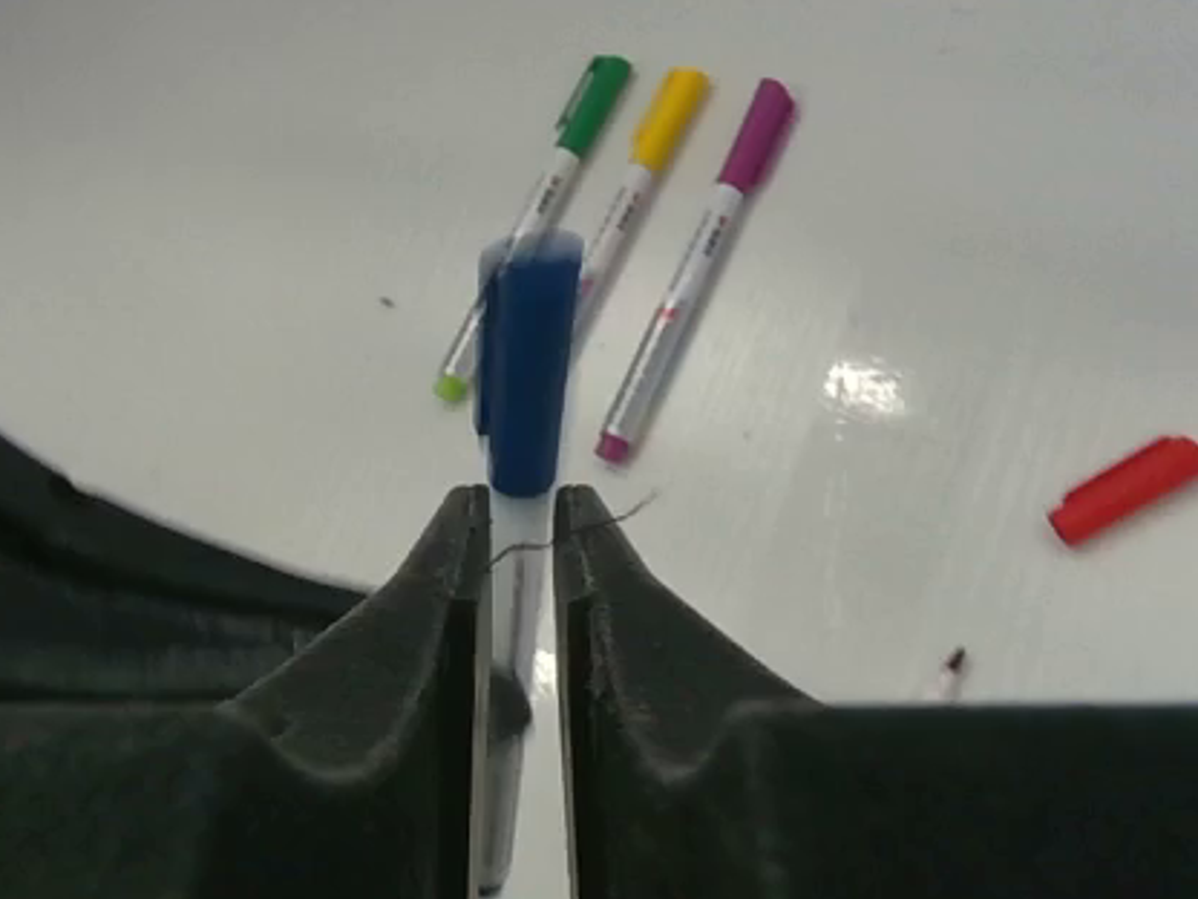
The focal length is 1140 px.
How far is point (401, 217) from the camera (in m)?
0.44
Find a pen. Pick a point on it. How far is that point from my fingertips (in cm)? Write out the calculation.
Where the fingertips would meet: pixel (523, 513), depth ≈ 15.0 cm
Pen: pixel (773, 105), depth ≈ 37.9 cm
Forward = object depth - fingertip depth = 37.9 - 15.0 = 22.9 cm
Right of the fingertips ≈ 8.2 cm
Down from the fingertips ≈ -11.2 cm
Straight-line distance = √(forward² + right² + down²) = √(22.9² + 8.2² + (-11.2)²) = 26.8 cm
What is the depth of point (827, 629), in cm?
32.0
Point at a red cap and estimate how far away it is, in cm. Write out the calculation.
Location: (1167, 462)
Edge pixels: (1055, 526), (1196, 447)
Size in the image = √((1196 - 1055)² + (526 - 447)²) = 162 px
Real size ≈ 4.1 cm
Distance from the camera = focal length · real size / size in the image = 1140 · 4.1 / 162 = 28.9 cm
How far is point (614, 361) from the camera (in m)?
0.38
